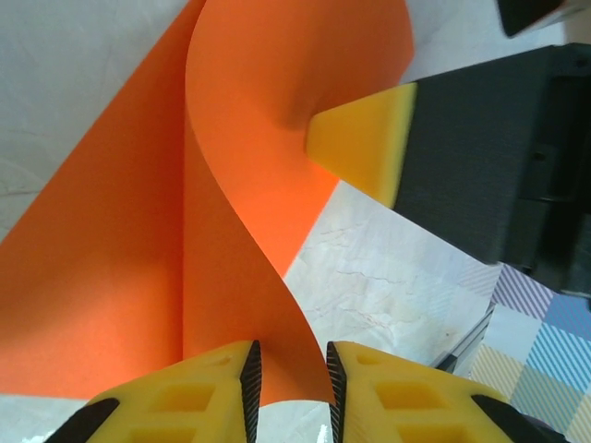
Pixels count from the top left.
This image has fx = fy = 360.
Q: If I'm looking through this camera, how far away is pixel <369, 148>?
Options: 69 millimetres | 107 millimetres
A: 107 millimetres
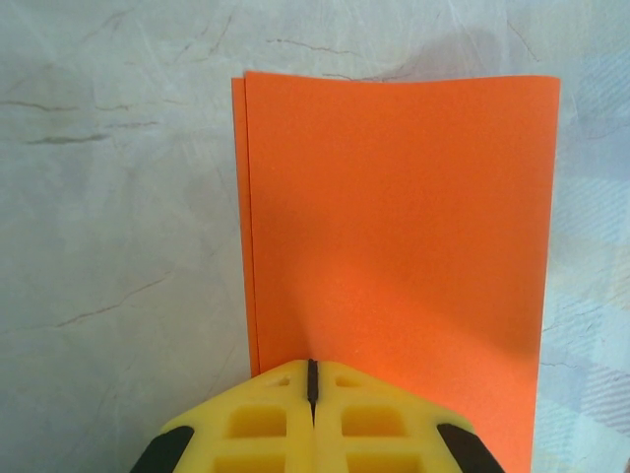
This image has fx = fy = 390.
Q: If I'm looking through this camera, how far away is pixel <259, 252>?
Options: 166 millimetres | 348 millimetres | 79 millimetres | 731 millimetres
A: 79 millimetres
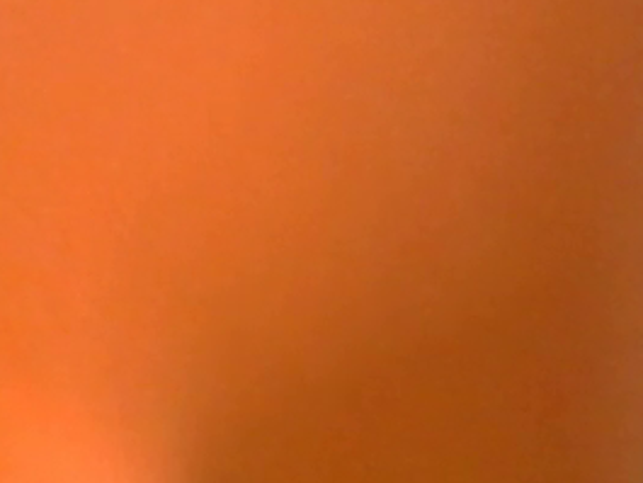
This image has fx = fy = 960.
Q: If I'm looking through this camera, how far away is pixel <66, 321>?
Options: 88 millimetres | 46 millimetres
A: 88 millimetres
